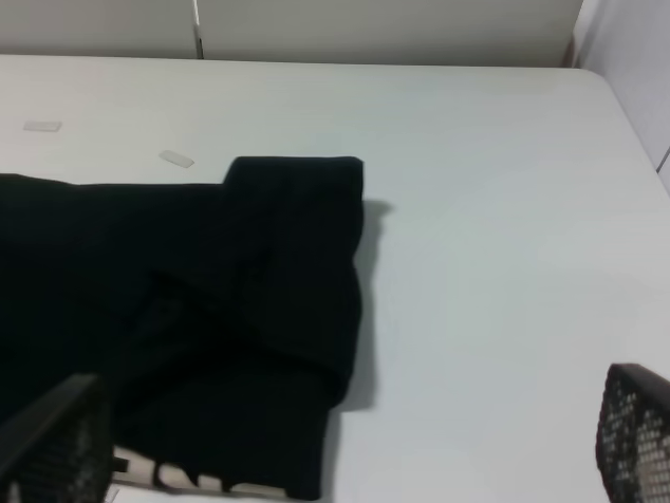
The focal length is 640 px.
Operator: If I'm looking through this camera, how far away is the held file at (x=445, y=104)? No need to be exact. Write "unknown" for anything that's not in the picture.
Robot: unknown
Operator: Estimate depth: pixel (x=519, y=124). No need to be exact.
Robot: roughly 63 centimeters
Operator: Do you think pixel (x=55, y=376) or pixel (x=157, y=91) is closer to the camera?
Robot: pixel (x=55, y=376)
